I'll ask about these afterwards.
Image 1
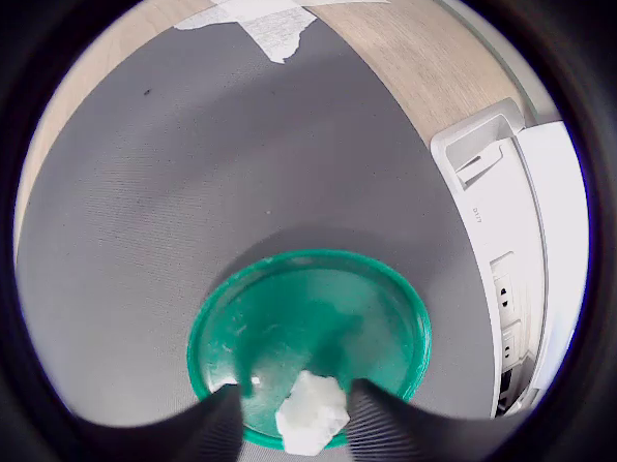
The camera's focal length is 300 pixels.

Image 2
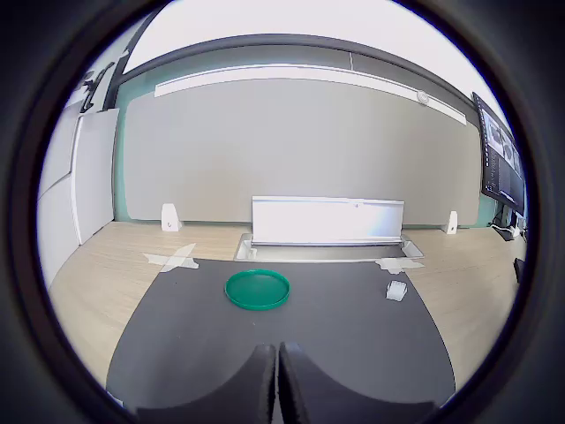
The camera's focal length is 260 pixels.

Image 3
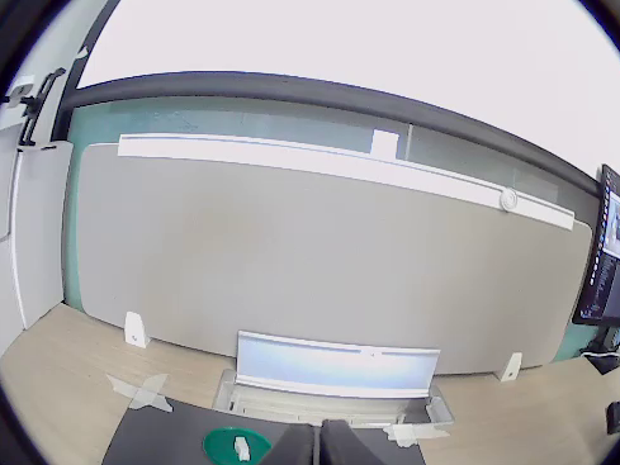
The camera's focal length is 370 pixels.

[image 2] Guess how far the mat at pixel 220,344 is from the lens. Roughly 22.3 cm.
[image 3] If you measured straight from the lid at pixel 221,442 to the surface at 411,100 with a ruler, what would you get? It's about 51.4 cm.
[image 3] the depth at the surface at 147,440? Roughly 30.0 cm.
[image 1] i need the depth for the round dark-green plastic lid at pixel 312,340 The round dark-green plastic lid at pixel 312,340 sits about 8.9 cm away.
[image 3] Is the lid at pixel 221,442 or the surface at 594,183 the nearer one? The lid at pixel 221,442, I think.
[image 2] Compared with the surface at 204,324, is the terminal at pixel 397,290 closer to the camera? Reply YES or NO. NO
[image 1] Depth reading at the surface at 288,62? Close to 8.7 cm.
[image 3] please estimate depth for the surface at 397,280 49.8 cm or so.
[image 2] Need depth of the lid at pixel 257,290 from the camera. Its depth is about 32.4 cm.
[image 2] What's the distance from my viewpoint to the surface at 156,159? Depth: 46.0 cm.
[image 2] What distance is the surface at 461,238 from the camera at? 45.9 cm from the camera.
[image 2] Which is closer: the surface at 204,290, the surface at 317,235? Going with the surface at 204,290.
